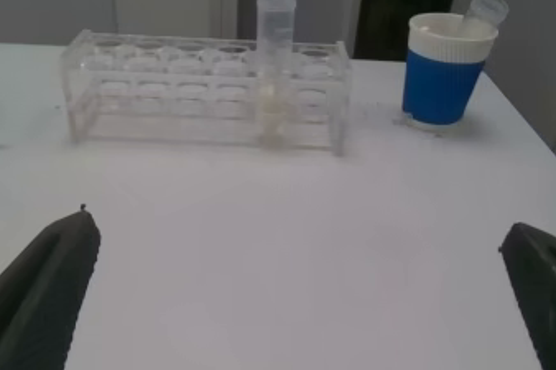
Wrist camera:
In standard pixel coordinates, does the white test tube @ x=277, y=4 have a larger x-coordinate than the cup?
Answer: No.
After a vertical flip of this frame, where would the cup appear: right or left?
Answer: Right.
